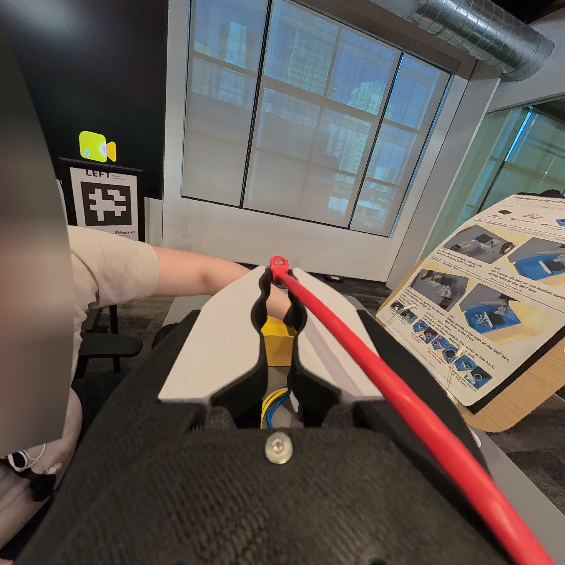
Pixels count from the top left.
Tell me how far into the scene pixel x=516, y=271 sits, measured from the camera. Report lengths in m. 0.42
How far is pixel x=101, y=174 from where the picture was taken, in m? 0.82
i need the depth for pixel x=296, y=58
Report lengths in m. 2.53
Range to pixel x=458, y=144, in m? 2.91
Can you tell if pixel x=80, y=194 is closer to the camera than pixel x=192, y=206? Yep.
